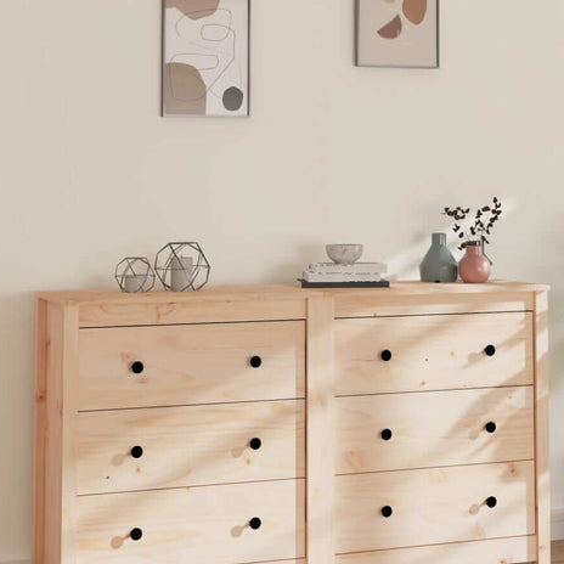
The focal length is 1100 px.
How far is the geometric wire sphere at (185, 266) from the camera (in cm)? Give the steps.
Opposite edges: (153, 266), (210, 266)
Actual size ≈ 17.1 cm
Size in the image = 210 − 153 = 57 px
Depth = focal length × actual size / size in the image = 1100 × 17.1 / 57 = 330.0 cm
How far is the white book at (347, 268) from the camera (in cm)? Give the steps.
Opposite edges: (308, 267), (386, 267)
Actual size ≈ 23.2 cm
Size in the image = 386 − 308 = 78 px
Depth = focal length × actual size / size in the image = 1100 × 23.2 / 78 = 327.2 cm
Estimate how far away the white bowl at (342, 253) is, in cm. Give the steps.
Opposite edges: (326, 252), (362, 252)
Actual size ≈ 11.1 cm
Size in the image = 362 − 326 = 36 px
Depth = focal length × actual size / size in the image = 1100 × 11.1 / 36 = 339.2 cm
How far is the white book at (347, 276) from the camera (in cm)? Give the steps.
Opposite edges: (302, 276), (382, 278)
Actual size ≈ 23.6 cm
Size in the image = √((382 − 302)² + (278 − 276)²) = 80 px
Depth = focal length × actual size / size in the image = 1100 × 23.6 / 80 = 324.5 cm
